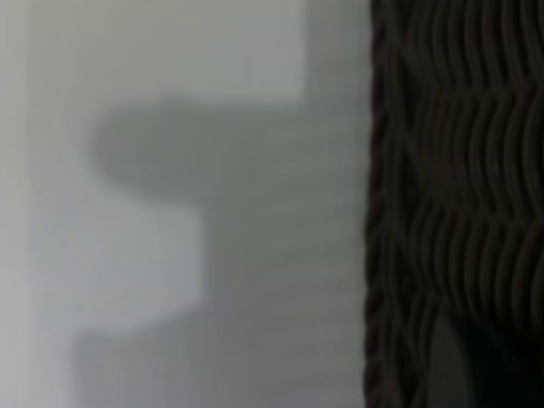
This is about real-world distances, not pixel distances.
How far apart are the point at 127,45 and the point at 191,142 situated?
0.038 metres

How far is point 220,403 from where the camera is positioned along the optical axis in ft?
0.732

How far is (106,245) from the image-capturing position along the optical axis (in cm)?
21.9

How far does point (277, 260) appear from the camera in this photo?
0.224 meters

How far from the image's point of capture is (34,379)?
21.7 cm

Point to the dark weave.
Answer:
(480, 160)

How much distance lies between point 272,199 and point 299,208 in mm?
10

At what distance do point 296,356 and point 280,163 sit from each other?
66 mm

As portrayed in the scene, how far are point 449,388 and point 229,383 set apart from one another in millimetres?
124

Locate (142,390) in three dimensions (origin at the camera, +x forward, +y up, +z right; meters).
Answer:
(0.221, -0.063, -0.044)

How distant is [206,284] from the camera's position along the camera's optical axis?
0.728 ft

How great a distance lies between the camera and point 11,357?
21.7cm

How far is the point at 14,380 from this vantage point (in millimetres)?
217

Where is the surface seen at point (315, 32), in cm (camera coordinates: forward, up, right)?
(22.3, 5.8, 1.5)

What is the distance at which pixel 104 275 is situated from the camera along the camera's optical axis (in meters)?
0.219
